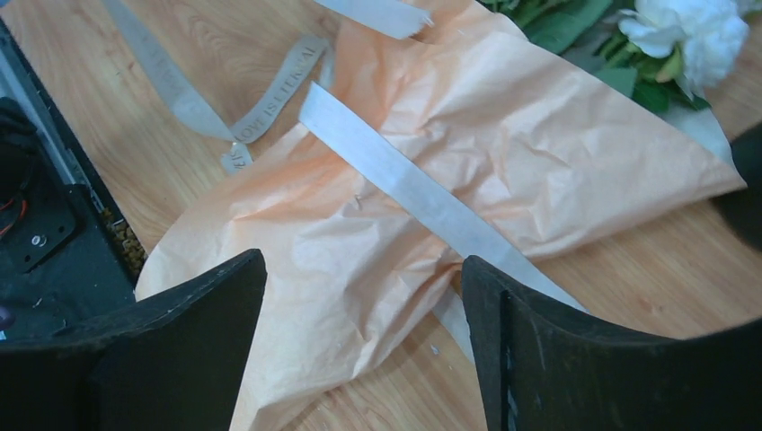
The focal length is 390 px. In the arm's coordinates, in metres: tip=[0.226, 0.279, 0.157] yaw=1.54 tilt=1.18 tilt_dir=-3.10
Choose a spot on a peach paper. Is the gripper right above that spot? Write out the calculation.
Peach paper: pixel (551, 154)
Spot straight below the gripper: (395, 285)
Error right in the picture ≈ 0.096 m
Error up in the picture ≈ 0.071 m
Picture right, in the arm's axes = (cos(yaw), sin(yaw)) = (cos(1.54), sin(1.54)) = (0.031, 1.000)
Picture up, in the arm's axes = (-sin(yaw), cos(yaw)) = (-1.000, 0.031)
Move = error right × picture right + error up × picture up = 0.096 × (0.031, 1.000) + 0.071 × (-1.000, 0.031) = (-0.068, 0.098) m
Goal = tip + move = (0.226, 0.279) + (-0.068, 0.098) = (0.158, 0.377) m
Distance to move = √((-0.068)² + 0.098²) = 0.119 m
Lined up (within 0.02 m)? 0.119 ≥ 0.02, so no
